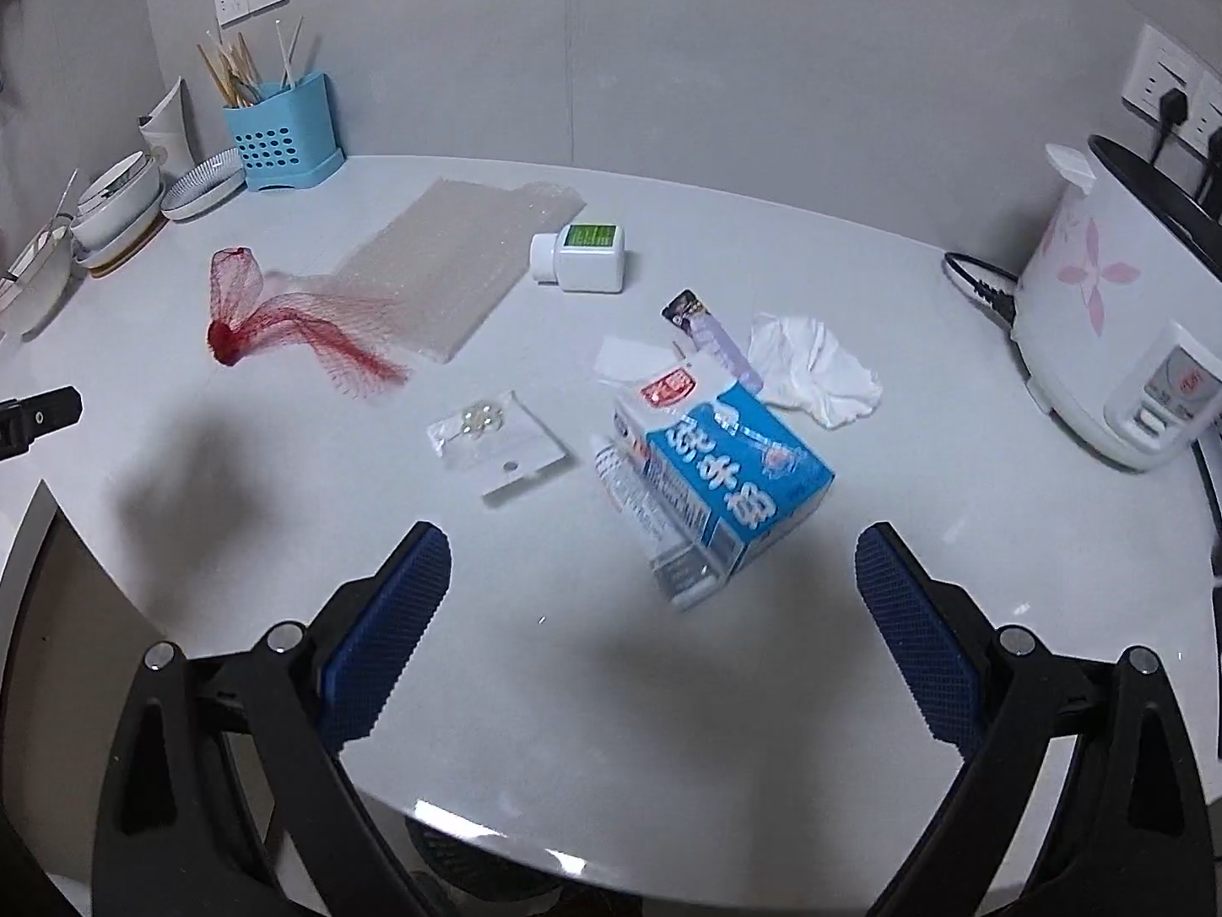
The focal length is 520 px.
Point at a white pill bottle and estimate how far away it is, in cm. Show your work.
Location: (581, 258)
Edge pixels: (576, 290), (578, 223)
Size in the image = √((578 - 576)² + (290 - 223)²) = 67 px
Actual size ≈ 5.1 cm
Depth = focal length × actual size / size in the image = 520 × 5.1 / 67 = 39.6 cm
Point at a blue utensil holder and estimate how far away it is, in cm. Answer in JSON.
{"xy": [286, 137], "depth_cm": 44.9}
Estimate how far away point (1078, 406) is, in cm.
29.6
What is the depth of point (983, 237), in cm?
44.2
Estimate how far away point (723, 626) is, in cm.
24.0
